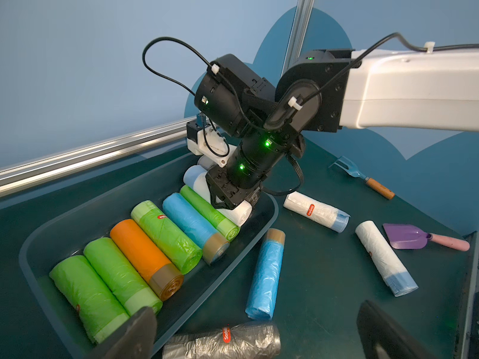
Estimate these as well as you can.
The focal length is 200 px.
(1) Which horizontal direction in the camera image points from the blue roll near column 260, row 304 toward the green roll near column 103, row 314: right or left?
Solution: left
(2) If someone behind the camera can't find the green roll near column 103, row 314, should I say check to the left or right of the blue roll near column 260, row 304?
Solution: left
